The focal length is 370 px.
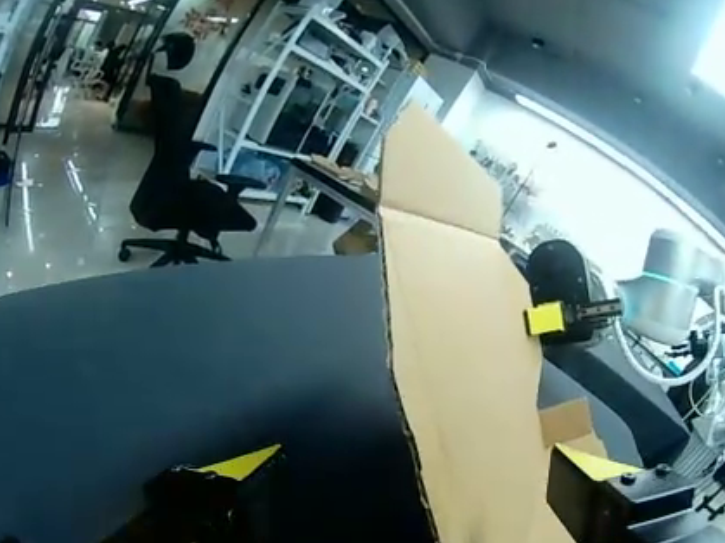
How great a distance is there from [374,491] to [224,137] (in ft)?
9.89

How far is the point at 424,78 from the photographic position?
3.95m

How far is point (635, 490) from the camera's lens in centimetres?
5.2

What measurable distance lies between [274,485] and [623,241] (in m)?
5.06

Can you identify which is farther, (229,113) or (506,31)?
(506,31)

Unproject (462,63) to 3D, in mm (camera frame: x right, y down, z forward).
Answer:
(1179, -2808, 4120)

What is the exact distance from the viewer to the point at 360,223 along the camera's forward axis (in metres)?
2.21

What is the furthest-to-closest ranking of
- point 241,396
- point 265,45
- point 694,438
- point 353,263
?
point 265,45 > point 694,438 > point 353,263 > point 241,396

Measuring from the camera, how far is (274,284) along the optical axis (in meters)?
0.47

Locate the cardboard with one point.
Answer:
(455, 315)

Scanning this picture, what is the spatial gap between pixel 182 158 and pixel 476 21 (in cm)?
402.9

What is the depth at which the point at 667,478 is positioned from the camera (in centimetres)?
5.2

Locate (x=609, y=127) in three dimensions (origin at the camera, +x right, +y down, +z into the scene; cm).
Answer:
(292.7, -195.1, 351.2)

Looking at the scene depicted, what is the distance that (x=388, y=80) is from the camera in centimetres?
357.9

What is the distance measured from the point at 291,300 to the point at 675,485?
43.0cm

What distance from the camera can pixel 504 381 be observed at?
19.5cm

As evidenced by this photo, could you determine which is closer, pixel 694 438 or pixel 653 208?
pixel 694 438

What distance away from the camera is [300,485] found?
21.4 centimetres
